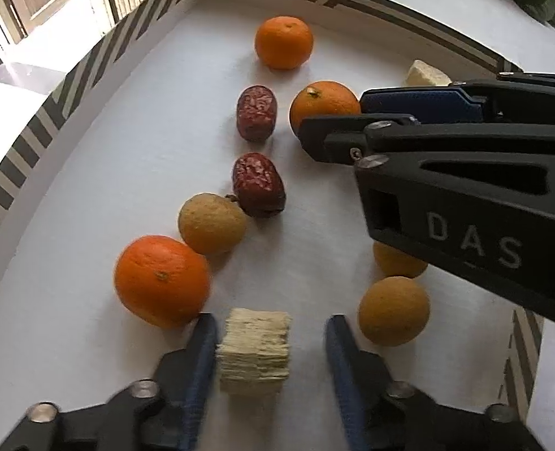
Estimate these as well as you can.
> I need to know which is nearer the camera, the pale layered biscuit block at (255, 351) or the longan at (212, 222).
A. the pale layered biscuit block B. the longan
A.
> Point (116, 76) vs point (394, 443), which is nearer the lens?
A. point (394, 443) B. point (116, 76)
A.
> What distance is there between the white tray at (9, 190) and the pale layered biscuit block at (255, 351)?
A. 0.063 m B. 0.033 m C. 0.120 m D. 0.228 m
C.
